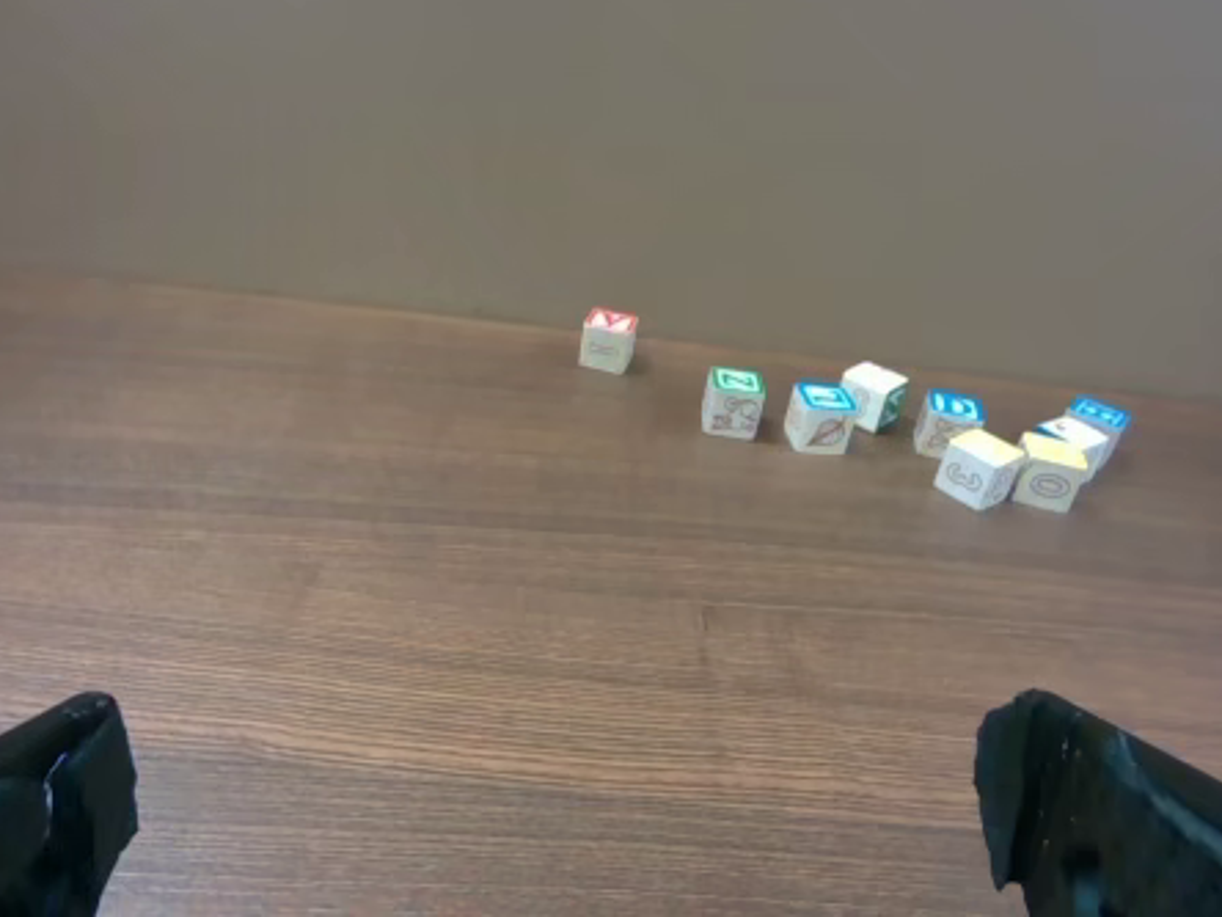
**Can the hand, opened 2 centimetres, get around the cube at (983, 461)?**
No.

